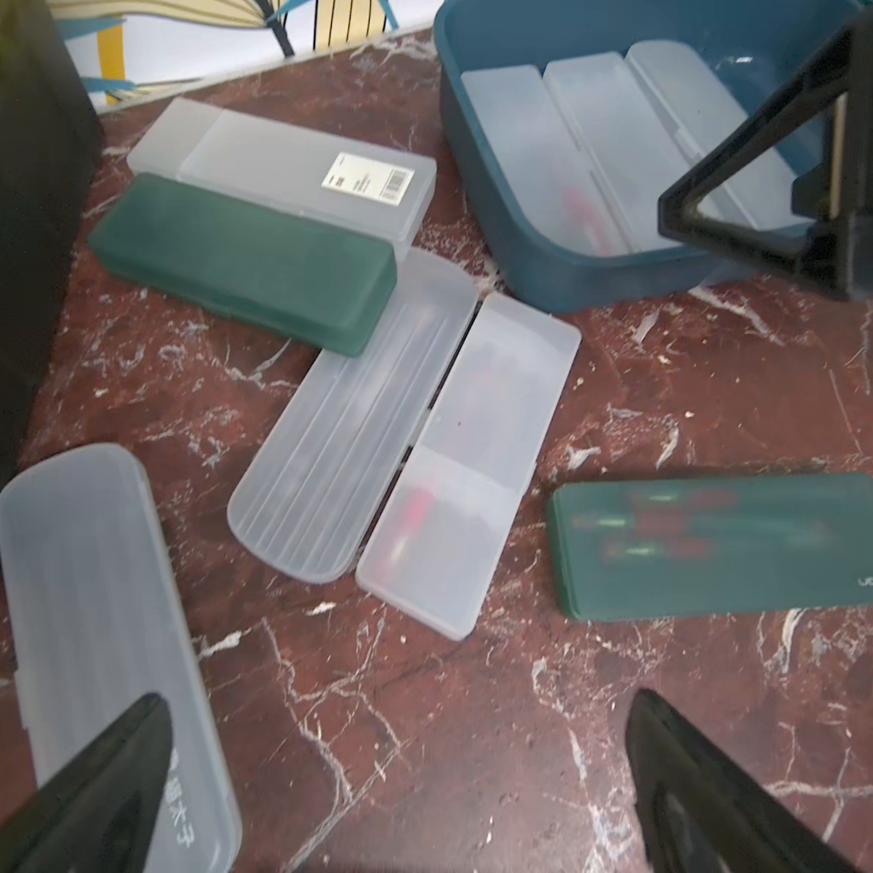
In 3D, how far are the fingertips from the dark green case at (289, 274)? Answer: approx 25.9 cm
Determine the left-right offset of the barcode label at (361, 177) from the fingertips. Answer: 2.4 cm to the left, more or less.
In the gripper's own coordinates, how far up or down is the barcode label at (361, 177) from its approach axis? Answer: The up/down offset of the barcode label at (361, 177) from the tool axis, in the gripper frame, is 8.3 cm up.
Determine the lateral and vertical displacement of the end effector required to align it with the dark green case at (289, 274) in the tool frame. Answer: Move 6.6 cm to the left and 3.3 cm up.
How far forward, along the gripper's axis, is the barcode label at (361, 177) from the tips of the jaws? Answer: 30.9 cm from the fingertips.
